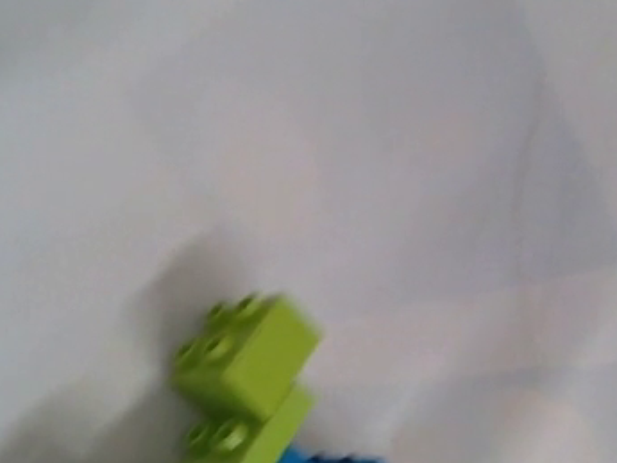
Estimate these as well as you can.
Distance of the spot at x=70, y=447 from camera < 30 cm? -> yep
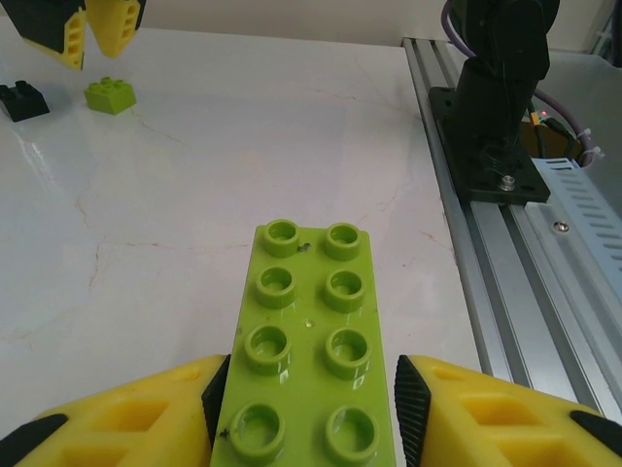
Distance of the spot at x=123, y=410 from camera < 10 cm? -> yep
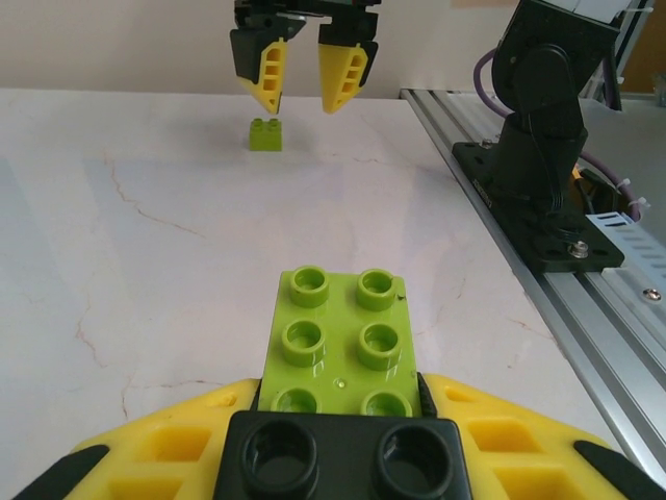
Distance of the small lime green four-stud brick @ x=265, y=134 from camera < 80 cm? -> yep
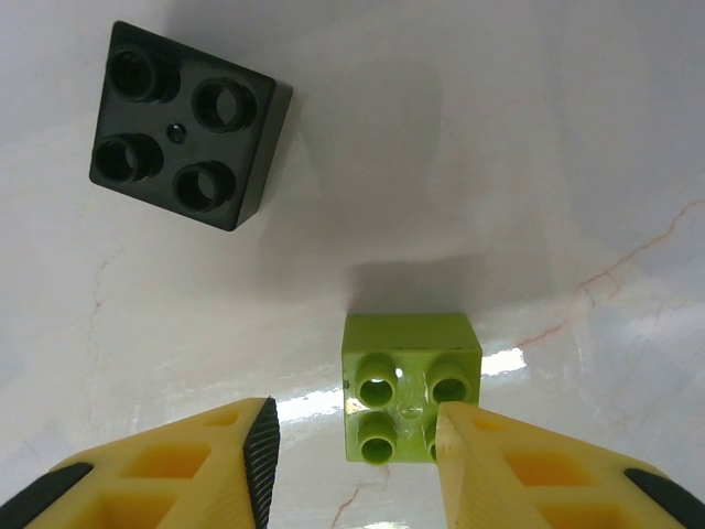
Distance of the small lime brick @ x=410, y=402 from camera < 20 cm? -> yep
